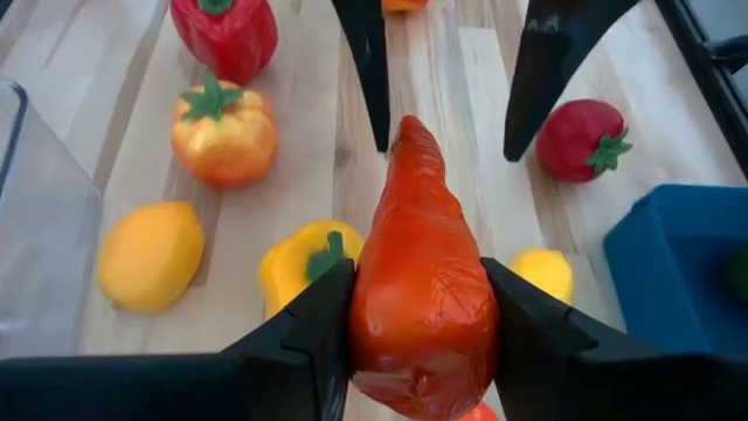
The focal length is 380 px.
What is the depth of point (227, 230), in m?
0.291
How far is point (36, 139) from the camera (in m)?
0.207
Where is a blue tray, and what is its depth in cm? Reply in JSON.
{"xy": [703, 220], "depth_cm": 31.1}
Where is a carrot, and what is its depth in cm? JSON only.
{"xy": [424, 309], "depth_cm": 8.2}
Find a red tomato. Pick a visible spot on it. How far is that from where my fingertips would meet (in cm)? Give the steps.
Where the fingertips would meet: pixel (417, 279), depth: about 10.9 cm
Red tomato: pixel (580, 145), depth: about 29.7 cm
Forward = object depth - fingertip depth = 29.7 - 10.9 = 18.8 cm
Right of the fingertips: about 14.7 cm
Down from the fingertips: about -7.3 cm
Straight-line distance = sqrt(forward^2 + right^2 + down^2) = sqrt(18.8^2 + 14.7^2 + (-7.3)^2) = 25.0 cm
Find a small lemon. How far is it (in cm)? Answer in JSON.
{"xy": [541, 264], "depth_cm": 26.0}
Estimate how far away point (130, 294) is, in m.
0.226
